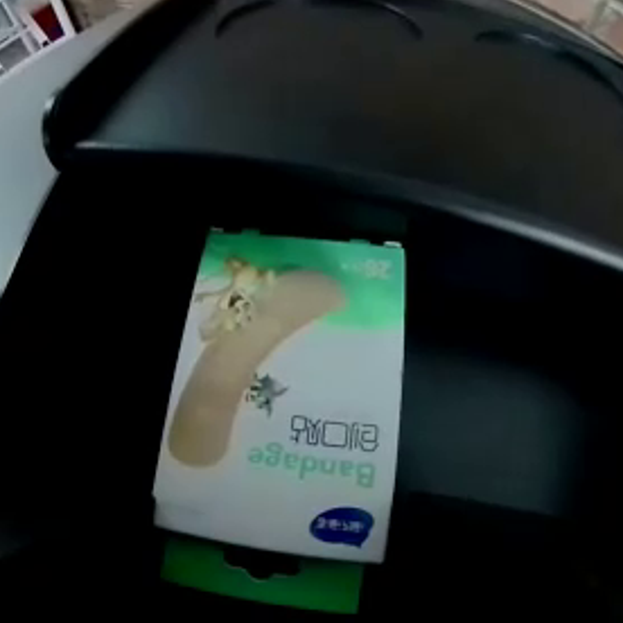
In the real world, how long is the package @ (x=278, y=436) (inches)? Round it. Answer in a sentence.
The real-world length of the package @ (x=278, y=436) comes to approximately 3in.
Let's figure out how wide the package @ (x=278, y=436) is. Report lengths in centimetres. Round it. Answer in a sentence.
From the image, the width of the package @ (x=278, y=436) is estimated at 6cm.
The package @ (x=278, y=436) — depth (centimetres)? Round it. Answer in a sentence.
In camera coordinates, the package @ (x=278, y=436) has a depth of 8cm.
